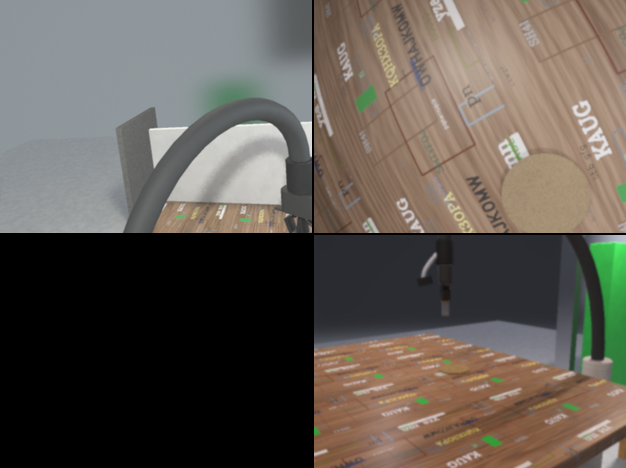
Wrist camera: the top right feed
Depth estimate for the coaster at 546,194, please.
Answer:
approx. 23.7 cm
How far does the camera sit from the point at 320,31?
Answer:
approx. 37.0 cm
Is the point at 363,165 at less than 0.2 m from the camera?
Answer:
no
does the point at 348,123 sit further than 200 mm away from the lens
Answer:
yes
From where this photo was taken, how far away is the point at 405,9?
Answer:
approx. 30.7 cm
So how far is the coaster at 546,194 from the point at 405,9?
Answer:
approx. 28.3 cm
